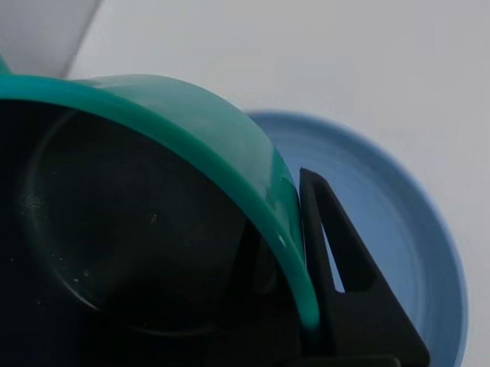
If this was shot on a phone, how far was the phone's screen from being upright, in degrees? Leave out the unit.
68
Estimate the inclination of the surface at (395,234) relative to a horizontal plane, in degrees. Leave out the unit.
13
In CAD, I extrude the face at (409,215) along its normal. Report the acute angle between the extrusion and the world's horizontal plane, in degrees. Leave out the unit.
55
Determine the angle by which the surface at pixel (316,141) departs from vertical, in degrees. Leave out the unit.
53
